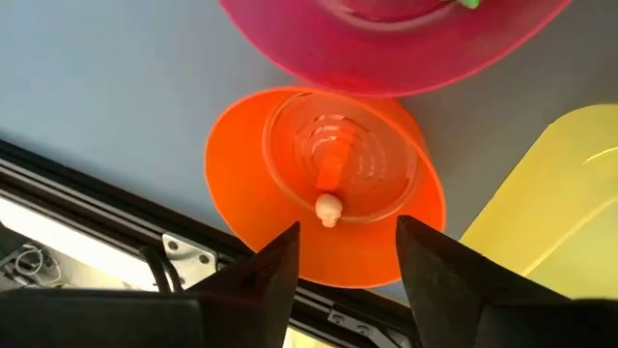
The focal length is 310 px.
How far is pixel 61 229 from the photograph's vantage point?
1.097ft

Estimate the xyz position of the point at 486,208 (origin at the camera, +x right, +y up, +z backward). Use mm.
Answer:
(94, -17, -169)

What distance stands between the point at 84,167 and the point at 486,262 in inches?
12.97

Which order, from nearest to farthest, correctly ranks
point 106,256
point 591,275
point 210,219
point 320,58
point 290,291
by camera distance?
point 290,291
point 320,58
point 591,275
point 210,219
point 106,256

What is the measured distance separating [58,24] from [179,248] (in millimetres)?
177

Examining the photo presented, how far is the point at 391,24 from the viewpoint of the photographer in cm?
13.0

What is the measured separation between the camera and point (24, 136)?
289mm

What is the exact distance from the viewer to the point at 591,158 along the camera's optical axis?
9.7 centimetres

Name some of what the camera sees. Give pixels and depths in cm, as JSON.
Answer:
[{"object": "orange bowl", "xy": [323, 184], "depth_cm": 19.7}]

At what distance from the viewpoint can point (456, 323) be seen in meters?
0.07

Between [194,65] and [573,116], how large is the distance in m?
0.19

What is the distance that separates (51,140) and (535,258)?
358 mm

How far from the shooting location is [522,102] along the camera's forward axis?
135 millimetres

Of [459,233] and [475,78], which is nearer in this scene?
[475,78]

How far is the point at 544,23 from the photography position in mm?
82

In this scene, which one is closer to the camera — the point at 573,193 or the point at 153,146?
the point at 573,193

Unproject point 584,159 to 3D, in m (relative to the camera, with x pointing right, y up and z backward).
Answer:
(0.088, 0.006, -0.100)

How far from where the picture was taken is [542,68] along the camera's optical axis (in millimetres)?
125
